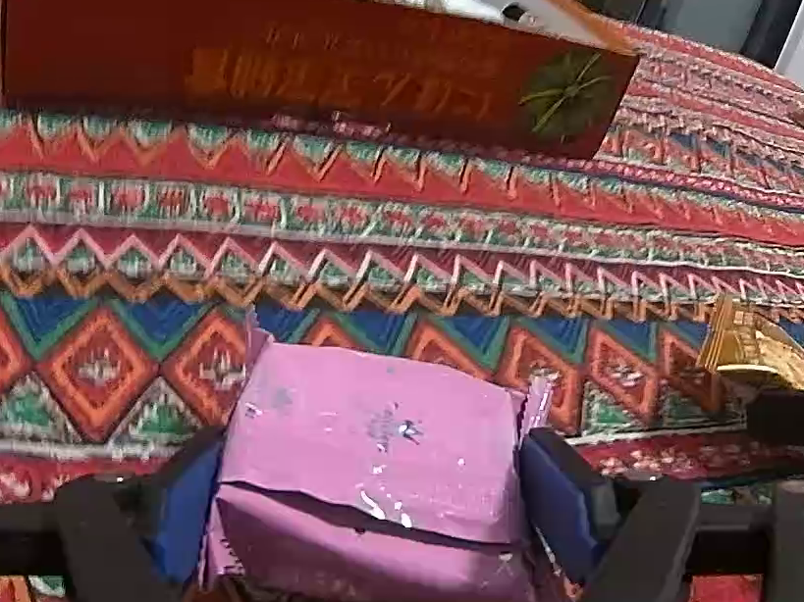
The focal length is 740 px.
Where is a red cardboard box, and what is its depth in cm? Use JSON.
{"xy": [105, 41], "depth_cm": 29.2}
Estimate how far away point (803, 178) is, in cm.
51.9
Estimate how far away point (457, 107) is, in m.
0.364
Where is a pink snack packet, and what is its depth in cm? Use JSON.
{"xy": [367, 483], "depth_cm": 12.9}
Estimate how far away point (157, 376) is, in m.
0.198
